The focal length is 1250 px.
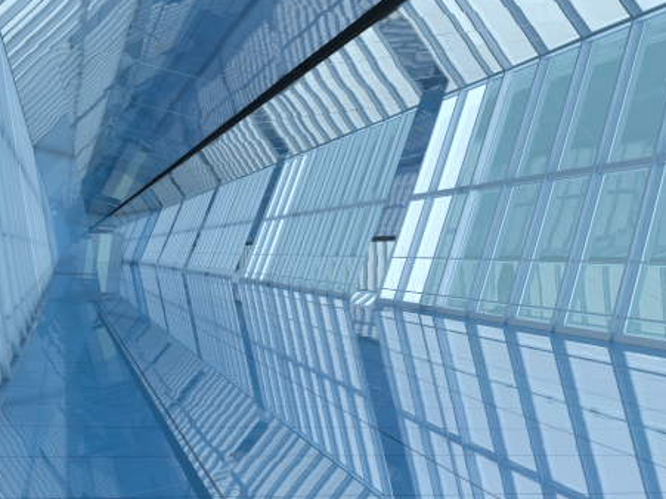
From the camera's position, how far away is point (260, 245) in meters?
43.2

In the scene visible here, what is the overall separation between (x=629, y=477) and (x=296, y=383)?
13.2 feet

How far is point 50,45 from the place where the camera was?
22.7 metres

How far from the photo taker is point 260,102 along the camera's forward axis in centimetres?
2446

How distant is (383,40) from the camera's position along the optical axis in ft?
55.4

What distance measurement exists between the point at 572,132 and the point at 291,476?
34.5 metres

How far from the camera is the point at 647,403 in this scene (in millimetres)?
8746

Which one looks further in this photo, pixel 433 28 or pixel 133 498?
pixel 433 28

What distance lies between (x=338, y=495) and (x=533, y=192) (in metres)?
34.5

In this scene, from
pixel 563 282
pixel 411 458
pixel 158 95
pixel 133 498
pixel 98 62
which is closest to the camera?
pixel 133 498

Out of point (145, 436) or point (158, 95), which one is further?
point (158, 95)

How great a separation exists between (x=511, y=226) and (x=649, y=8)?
869 inches

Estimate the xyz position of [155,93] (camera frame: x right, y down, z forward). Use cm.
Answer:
(-360, -309, 2588)

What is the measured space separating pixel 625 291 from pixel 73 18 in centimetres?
923

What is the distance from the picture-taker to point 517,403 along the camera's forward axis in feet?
27.9

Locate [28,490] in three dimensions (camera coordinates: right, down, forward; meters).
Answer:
(-1.06, 0.79, 5.00)

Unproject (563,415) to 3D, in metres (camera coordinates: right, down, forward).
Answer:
(1.36, 0.93, 7.91)

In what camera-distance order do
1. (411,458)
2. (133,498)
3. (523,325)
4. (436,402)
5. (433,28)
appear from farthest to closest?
1. (523,325)
2. (433,28)
3. (436,402)
4. (411,458)
5. (133,498)

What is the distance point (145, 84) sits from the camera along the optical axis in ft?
81.8

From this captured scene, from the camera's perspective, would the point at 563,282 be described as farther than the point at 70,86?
No

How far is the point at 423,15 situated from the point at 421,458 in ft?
31.5

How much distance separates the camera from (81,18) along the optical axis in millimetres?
19334

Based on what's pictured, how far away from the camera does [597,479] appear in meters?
5.61
